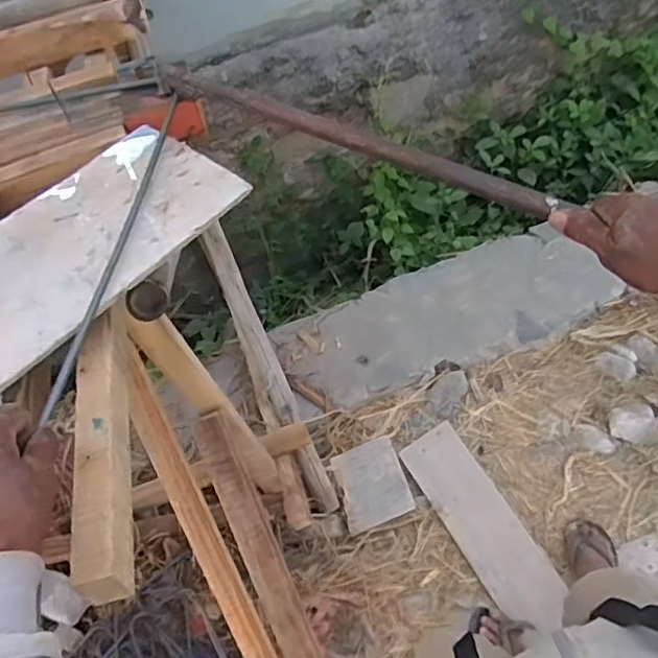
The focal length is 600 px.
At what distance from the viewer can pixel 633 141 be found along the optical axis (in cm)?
206.1

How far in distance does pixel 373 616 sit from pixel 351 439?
1.422 ft

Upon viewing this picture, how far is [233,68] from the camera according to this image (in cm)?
194.5

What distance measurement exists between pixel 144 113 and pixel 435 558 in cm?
114.3

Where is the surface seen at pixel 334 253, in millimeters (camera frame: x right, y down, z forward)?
(24, -311, 2453)

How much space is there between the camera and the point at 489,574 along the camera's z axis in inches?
53.02

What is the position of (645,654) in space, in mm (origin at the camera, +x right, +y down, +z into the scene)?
(225, 231, 424)

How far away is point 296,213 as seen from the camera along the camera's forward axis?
232.6cm

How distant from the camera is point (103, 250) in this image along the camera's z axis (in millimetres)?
609

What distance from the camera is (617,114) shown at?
2201 mm

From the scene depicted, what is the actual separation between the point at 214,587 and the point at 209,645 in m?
0.31

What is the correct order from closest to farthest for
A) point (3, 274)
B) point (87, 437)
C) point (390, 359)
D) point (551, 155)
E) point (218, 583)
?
point (87, 437) < point (3, 274) < point (218, 583) < point (390, 359) < point (551, 155)

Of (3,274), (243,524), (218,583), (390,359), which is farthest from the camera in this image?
(390,359)

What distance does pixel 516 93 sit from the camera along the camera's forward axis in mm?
2235

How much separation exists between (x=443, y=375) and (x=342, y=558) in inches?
21.75

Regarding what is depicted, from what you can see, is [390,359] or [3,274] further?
[390,359]

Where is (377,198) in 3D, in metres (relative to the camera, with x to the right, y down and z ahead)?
(0.171, -0.458, 2.104)

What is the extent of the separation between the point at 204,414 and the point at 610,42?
6.747 ft

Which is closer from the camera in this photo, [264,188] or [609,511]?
[609,511]

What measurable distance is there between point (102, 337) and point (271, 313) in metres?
1.79

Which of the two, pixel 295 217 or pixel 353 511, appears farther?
pixel 295 217

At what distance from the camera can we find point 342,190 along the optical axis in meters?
2.25

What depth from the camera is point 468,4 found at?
200.6 centimetres
